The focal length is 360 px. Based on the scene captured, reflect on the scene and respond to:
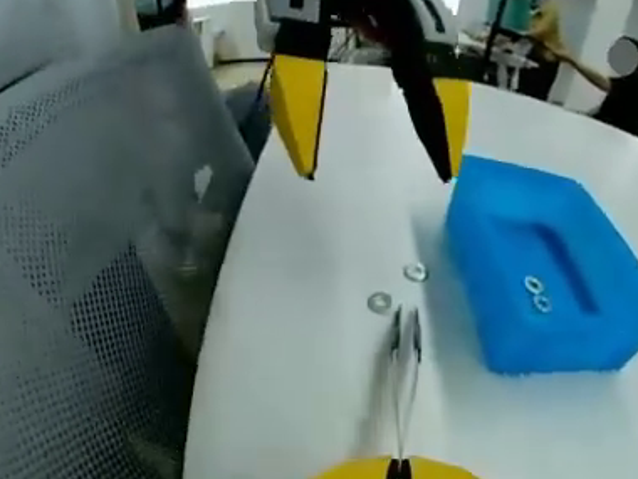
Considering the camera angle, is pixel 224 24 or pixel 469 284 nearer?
pixel 469 284

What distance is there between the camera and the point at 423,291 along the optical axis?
217mm

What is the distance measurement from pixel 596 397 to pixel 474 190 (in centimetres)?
18.5

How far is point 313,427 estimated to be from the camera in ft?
0.491

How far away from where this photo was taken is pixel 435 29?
14.9 centimetres

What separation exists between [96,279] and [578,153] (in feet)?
2.124

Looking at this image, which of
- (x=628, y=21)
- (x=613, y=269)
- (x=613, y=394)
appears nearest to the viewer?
(x=613, y=394)

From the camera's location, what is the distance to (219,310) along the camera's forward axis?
0.668ft

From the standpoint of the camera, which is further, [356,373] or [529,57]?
[529,57]

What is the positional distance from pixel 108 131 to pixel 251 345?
6.90 inches

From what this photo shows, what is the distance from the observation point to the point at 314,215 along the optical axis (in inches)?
10.84

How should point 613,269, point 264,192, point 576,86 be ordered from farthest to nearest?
point 576,86 > point 264,192 > point 613,269

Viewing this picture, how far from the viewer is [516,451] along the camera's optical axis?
0.132m

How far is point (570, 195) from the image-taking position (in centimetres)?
24.9

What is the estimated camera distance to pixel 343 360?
0.179 m

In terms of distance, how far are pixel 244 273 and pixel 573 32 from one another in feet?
15.531

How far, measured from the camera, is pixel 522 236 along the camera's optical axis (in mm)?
263

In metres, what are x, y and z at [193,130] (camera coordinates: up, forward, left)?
(0.093, 0.278, 0.108)

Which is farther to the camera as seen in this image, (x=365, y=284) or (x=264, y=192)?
(x=264, y=192)

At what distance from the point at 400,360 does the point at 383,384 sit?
18 millimetres

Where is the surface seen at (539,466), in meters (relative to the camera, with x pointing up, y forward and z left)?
(-0.112, 0.123, -0.105)

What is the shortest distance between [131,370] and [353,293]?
5.69 inches

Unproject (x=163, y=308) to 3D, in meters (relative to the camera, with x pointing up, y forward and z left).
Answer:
(-0.042, 0.221, 0.107)
